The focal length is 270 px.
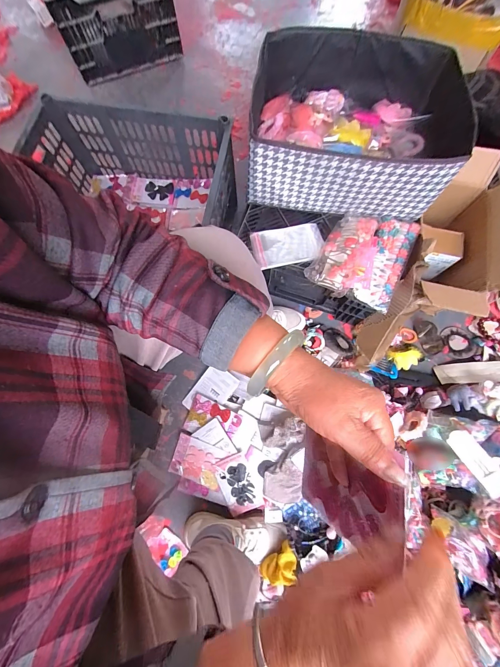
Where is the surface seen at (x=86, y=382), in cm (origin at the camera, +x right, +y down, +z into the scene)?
(-13.1, 3.9, 21.9)

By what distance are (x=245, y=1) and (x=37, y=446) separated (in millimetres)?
1816

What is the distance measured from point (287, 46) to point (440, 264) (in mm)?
632

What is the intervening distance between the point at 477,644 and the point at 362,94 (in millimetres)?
1192

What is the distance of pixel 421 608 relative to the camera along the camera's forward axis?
13.4cm

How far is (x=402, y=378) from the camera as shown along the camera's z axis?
742 mm

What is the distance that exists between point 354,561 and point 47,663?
214 millimetres

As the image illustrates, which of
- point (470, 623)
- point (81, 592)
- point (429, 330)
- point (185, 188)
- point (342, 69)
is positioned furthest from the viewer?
point (185, 188)

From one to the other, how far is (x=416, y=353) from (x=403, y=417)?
18.1 centimetres

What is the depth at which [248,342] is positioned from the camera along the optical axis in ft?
0.766

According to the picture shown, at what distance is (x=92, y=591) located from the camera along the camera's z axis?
0.206 metres

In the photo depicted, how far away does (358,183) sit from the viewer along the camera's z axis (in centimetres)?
54.7

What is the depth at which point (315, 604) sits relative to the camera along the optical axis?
6.12 inches

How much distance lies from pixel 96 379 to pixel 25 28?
220.9 centimetres

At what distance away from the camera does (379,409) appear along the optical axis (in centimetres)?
21.8

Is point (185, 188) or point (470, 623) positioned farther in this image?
point (185, 188)

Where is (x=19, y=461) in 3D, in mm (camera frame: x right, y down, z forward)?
(-150, 83, 178)

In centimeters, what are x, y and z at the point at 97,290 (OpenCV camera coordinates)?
(-13.5, -3.8, 24.3)

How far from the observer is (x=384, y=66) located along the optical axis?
63.0cm

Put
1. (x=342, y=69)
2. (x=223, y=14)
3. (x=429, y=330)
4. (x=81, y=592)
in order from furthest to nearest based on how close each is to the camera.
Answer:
(x=223, y=14)
(x=429, y=330)
(x=342, y=69)
(x=81, y=592)

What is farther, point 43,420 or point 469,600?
point 469,600

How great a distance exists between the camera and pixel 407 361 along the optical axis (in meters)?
0.745
